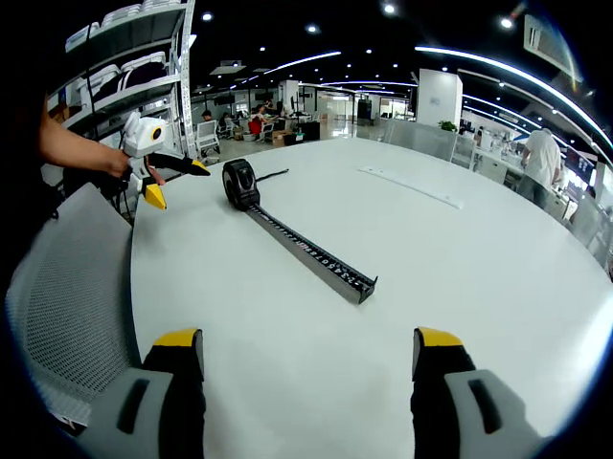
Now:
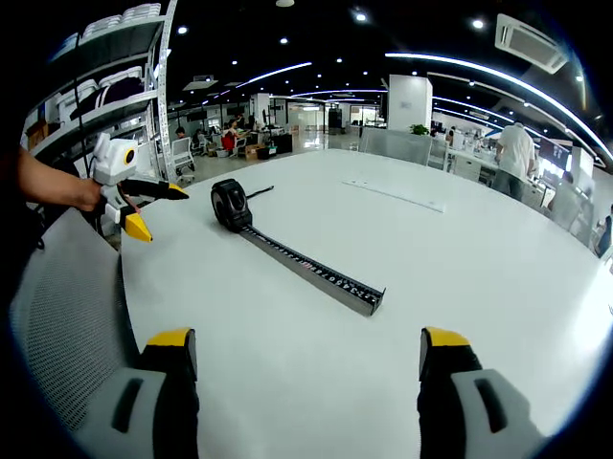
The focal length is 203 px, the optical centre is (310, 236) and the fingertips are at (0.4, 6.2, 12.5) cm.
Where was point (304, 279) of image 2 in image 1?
[298, 260]
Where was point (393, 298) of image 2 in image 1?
[387, 289]
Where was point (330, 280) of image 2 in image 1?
[323, 263]
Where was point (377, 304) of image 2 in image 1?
[366, 292]
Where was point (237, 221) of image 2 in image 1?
[244, 199]
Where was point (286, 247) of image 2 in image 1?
[287, 227]
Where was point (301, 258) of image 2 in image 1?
[299, 239]
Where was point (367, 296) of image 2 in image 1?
[357, 283]
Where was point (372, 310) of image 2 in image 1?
[360, 298]
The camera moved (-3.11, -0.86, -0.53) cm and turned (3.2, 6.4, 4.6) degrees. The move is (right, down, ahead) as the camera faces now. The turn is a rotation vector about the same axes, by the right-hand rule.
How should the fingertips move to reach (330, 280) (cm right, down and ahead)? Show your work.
Match in image 1: (323, 263)
Lens distortion: small
Without the rotation = (323, 263) rotated by (-3.2, -6.4, -4.6) degrees = (303, 274)
Parallax in x = 303 - 330 = -27 px
Pixels from centre = 303 - 310 = -7 px
Depth = (focal length * move right - pixels from centre * move ahead) / parallax = (203 * (-3.11) - (-7) * (-0.53)) / (-27) = (-631.33 - 3.71) / (-27) = -635.04 / (-27) = 23.5 cm
Right of the camera = (x - centre x) * depth / focal length = (330 - 310) * 23.5 / 203 = 2.3 cm
Down from the camera = (y - centre y) * depth / focal length = (280 - 236) * 23.5 / 203 = 5.1 cm
From the fingertips = (right, down, depth) - fingertips = (2.3, 5.1, 23.5) - (0.4, 6.2, 12.5) = (1.9, -1.1, 11.0) cm
Between the fingers? no
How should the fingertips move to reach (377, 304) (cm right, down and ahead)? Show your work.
Match in image 1: (366, 292)
Lens distortion: too large to triangulate
Depth ≈ 19.9 cm
Right of the camera ≈ 7.1 cm
Down from the camera ≈ 7.2 cm
From the fingertips = (right, down, depth) - fingertips = (7.1, 7.2, 19.9) - (0.4, 6.2, 12.5) = (6.7, 1.0, 7.4) cm
Between the fingers? no
